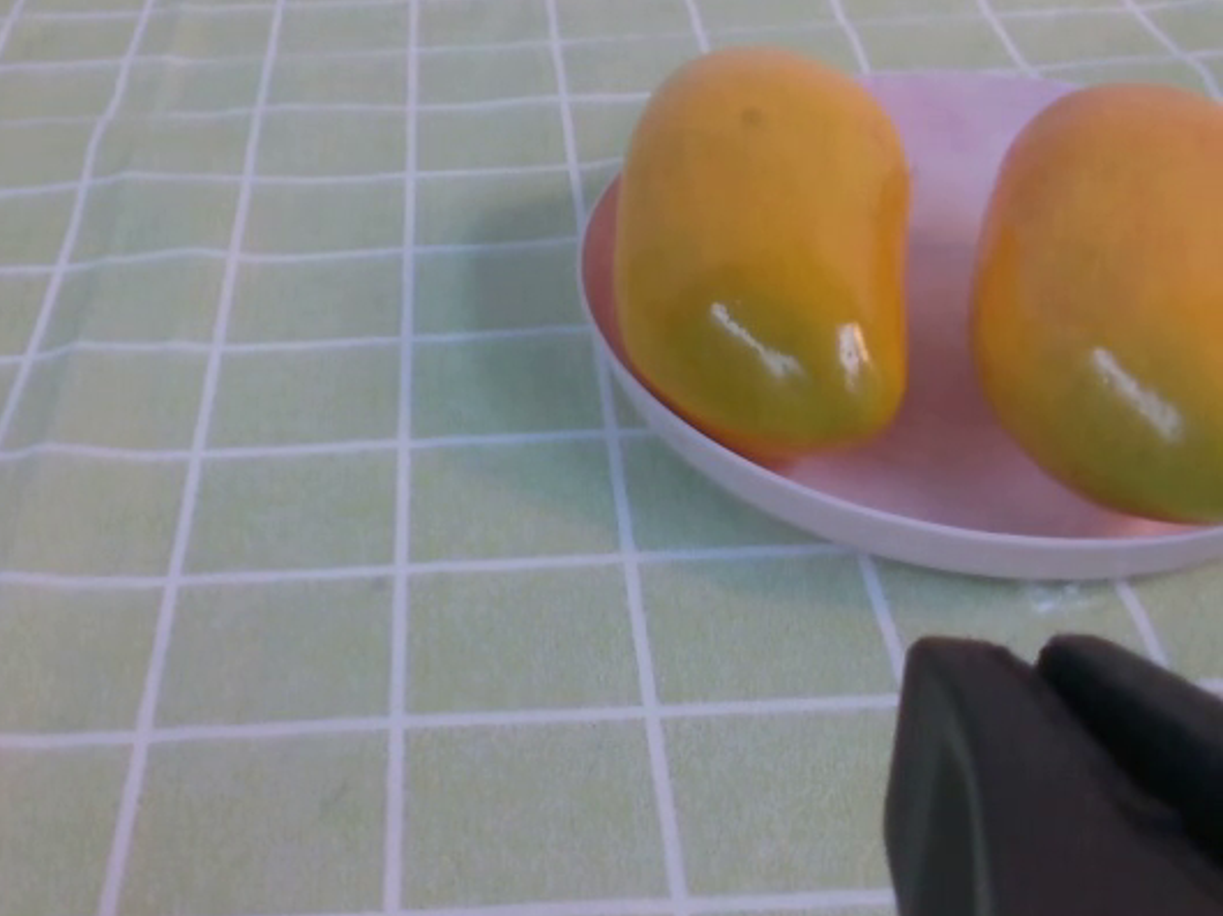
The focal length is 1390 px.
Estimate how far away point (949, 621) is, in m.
0.272
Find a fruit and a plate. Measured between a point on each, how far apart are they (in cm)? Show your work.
Fruit: at (764, 185), depth ≈ 29.1 cm
Plate: at (942, 497), depth ≈ 29.4 cm
Gap in the image plane ≈ 7.5 cm
Depth gap = 29.4 - 29.1 = 0.3 cm
Distance = √(gap in the image plane² + depth gap²) = √(7.5² + 0.3²) = 7.5 cm
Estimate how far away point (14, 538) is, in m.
0.304
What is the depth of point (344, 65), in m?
0.462
